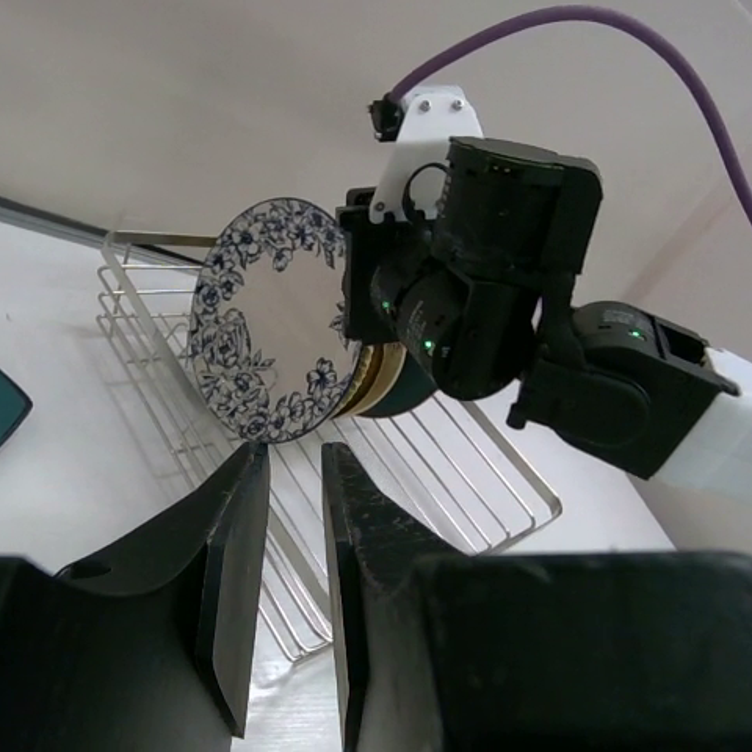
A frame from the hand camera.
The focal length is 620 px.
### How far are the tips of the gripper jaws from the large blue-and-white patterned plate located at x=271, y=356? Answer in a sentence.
The distance separating the large blue-and-white patterned plate located at x=271, y=356 from the fingertips is 42.0 centimetres.

